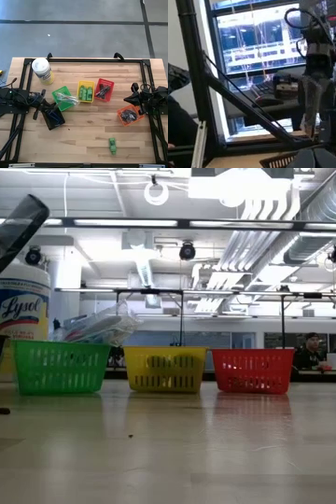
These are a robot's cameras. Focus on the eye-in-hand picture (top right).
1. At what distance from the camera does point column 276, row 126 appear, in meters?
0.786 meters.
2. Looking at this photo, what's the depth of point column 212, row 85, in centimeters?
80.1 centimeters.
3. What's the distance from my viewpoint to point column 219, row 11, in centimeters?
367.0 centimeters.
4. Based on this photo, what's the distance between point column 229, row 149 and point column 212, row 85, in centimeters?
18.7 centimeters.
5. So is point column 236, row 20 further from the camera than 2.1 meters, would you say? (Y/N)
Y.
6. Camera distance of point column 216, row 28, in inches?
145.9 inches.
